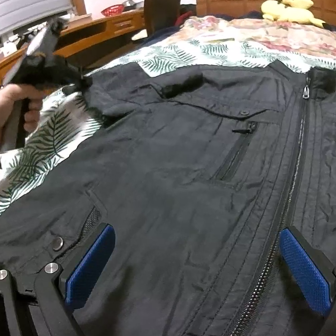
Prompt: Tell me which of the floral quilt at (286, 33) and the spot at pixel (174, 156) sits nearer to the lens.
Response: The spot at pixel (174, 156).

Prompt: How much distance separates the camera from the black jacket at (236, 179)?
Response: Around 17.8 cm.

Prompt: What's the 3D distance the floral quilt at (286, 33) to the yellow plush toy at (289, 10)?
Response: Around 31.3 cm.

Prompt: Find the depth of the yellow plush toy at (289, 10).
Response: Around 90.1 cm.

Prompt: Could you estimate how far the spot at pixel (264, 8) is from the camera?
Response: Around 98.3 cm.

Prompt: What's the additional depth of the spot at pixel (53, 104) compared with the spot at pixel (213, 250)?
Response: Around 33.3 cm.

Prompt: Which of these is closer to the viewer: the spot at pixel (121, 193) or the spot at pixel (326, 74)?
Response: The spot at pixel (121, 193).

